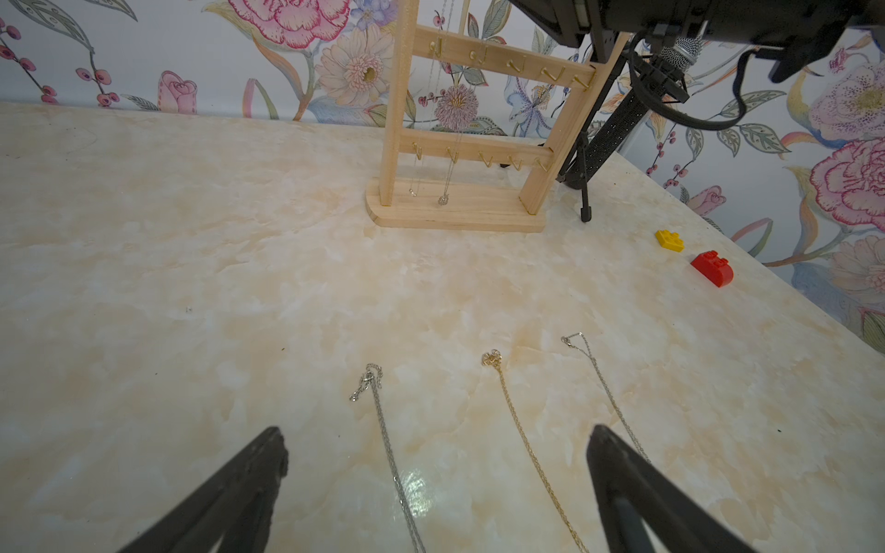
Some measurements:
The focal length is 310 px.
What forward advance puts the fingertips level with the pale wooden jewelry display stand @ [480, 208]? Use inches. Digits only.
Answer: 13.7
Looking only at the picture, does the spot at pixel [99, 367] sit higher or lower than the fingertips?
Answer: higher
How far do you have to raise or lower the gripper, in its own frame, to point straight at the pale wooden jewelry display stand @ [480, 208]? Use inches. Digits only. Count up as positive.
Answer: -1.3
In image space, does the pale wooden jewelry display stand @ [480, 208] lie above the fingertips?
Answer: yes
